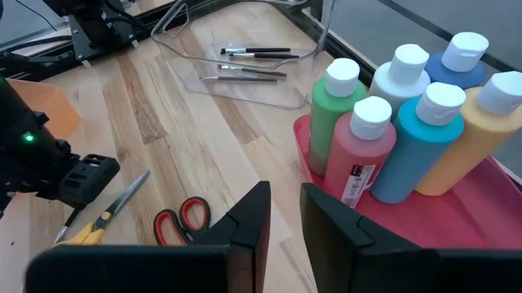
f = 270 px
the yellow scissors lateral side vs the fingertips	left
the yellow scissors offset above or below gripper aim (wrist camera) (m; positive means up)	-0.167
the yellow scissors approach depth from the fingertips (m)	0.178
